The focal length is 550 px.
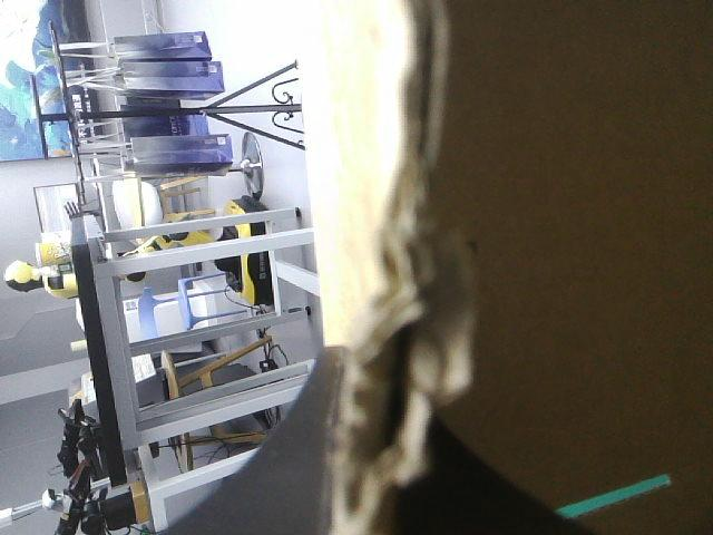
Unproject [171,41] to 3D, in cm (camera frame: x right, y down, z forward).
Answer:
(-112.1, -122.7, 343.4)

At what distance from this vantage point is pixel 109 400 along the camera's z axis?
1974mm

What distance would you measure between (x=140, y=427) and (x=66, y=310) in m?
3.171

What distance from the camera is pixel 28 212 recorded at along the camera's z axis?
14.631 ft

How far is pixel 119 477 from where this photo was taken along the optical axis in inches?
79.04

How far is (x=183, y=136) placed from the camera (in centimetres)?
354.6

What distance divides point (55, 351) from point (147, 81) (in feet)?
8.926

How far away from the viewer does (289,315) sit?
3678mm

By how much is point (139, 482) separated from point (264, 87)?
245.3cm

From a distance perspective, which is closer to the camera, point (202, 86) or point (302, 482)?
point (302, 482)

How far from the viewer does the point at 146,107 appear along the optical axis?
11.522ft

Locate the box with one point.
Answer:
(579, 223)

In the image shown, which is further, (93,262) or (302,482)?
(93,262)

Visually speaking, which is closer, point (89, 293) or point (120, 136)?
point (89, 293)

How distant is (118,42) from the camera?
3.348 m

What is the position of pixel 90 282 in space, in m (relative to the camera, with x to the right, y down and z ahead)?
(-0.943, 0.154, 2.003)

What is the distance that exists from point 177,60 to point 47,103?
39.33 inches

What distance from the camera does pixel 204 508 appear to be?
0.064 meters
